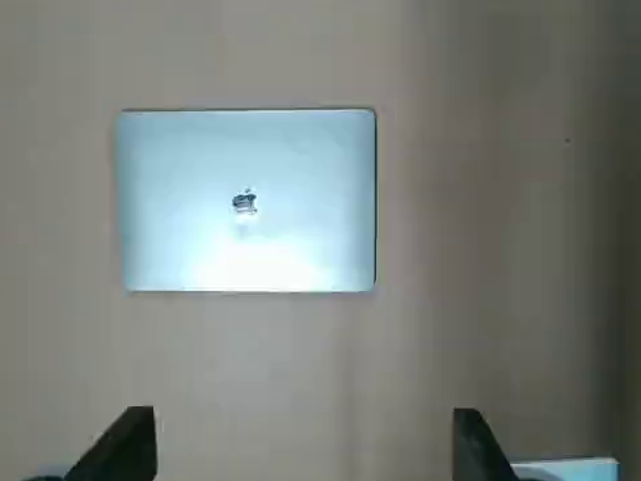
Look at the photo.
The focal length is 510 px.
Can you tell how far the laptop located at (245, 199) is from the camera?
around 24.0 in
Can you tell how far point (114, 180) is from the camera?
around 24.3 in
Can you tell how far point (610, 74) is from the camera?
around 22.6 in
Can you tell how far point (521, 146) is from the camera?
around 23.1 in
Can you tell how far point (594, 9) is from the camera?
around 22.4 in
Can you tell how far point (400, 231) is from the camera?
around 23.7 in
